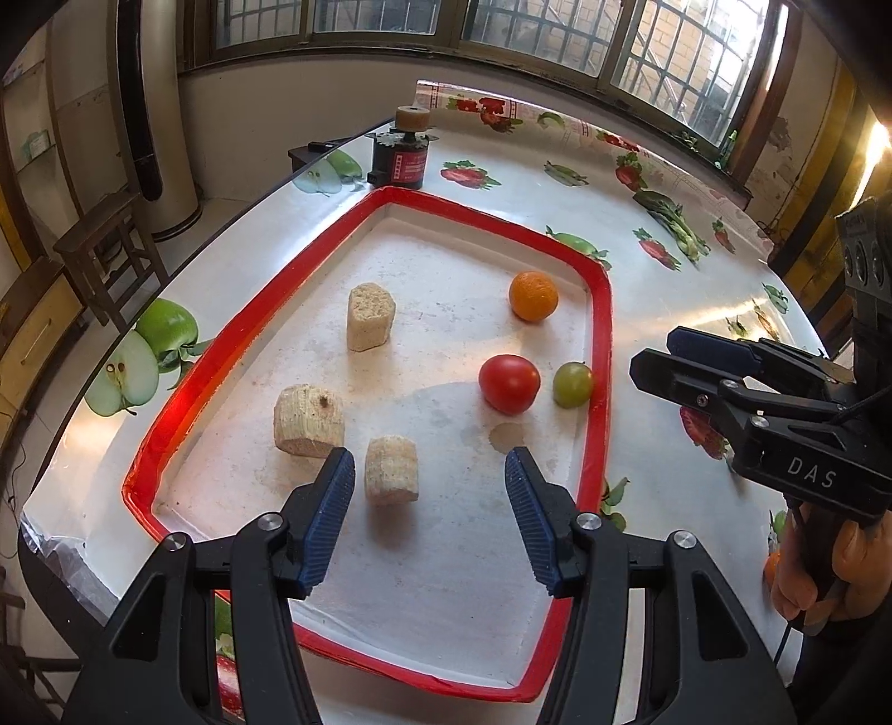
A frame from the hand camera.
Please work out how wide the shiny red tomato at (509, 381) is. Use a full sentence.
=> The real-world width of the shiny red tomato at (509, 381) is close to 33 millimeters.
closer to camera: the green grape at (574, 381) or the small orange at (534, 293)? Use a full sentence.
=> Of the green grape at (574, 381) and the small orange at (534, 293), the one in front from the camera's view is the green grape.
